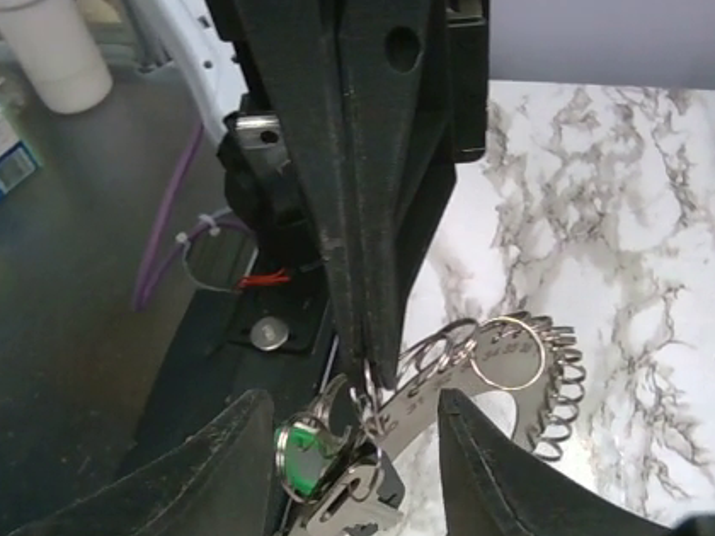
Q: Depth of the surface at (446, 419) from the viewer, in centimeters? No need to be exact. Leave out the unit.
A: 12
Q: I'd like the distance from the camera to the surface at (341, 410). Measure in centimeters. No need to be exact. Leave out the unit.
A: 18
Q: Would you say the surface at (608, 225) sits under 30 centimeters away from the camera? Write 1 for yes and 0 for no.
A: 0
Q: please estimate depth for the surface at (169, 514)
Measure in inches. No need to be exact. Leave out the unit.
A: 3
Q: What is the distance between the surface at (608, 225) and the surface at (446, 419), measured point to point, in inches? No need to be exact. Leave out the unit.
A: 19
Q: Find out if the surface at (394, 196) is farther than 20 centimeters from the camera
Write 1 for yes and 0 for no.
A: 0
